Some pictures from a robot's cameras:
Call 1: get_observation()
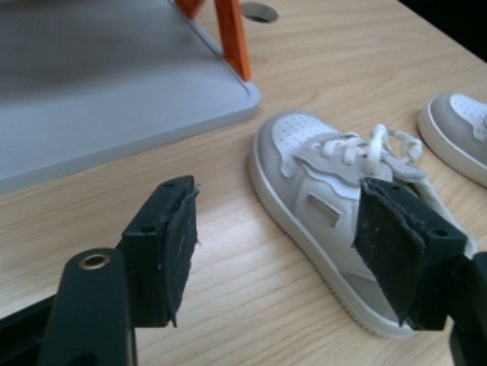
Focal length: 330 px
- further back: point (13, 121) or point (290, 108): Point (290, 108)
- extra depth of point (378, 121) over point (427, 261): 23.9 cm
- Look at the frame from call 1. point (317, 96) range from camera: 31.5 cm
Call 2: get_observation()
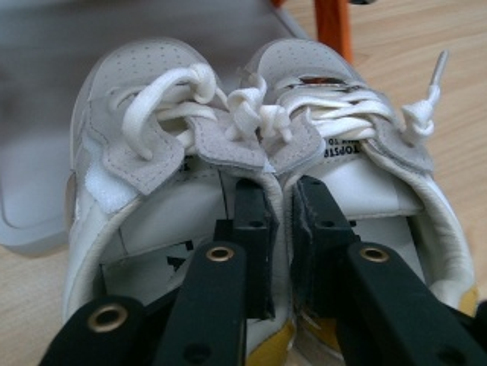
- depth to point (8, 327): 15.9 cm
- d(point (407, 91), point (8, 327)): 29.8 cm
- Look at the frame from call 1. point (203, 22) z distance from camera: 35.8 cm
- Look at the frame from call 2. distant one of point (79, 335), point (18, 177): Point (18, 177)
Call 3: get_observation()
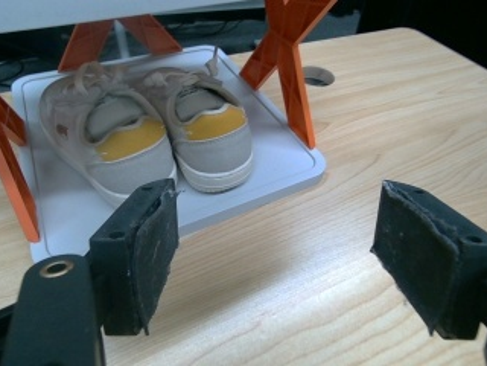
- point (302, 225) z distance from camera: 26.5 cm
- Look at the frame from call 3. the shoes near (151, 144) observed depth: 22.4 cm
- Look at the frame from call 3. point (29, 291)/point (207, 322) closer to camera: Point (29, 291)
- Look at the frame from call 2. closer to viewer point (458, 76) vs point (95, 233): Point (95, 233)
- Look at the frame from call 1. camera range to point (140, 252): 7.1 cm
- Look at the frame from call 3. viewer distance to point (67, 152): 25.4 cm
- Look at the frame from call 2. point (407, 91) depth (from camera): 25.8 cm
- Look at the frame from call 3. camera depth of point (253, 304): 21.9 cm
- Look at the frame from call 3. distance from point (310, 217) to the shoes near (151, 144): 13.7 cm
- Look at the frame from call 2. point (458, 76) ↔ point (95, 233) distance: 30.2 cm
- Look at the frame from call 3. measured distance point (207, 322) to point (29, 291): 16.8 cm
